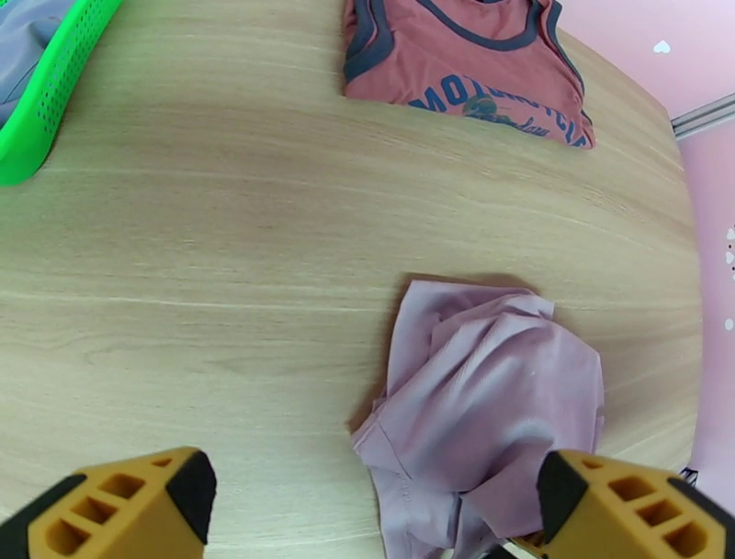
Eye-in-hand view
Camera-to-lilac shirt at pixel (487, 396) range?
=> 24.7 cm
The point at (650, 455) vs the point at (353, 536): is the first one nearer the camera?
=> No
More than 50 cm between the camera and the point at (210, 190)?
=> No
At what distance from the camera does the point at (620, 376) appear?
=> 37.0 cm
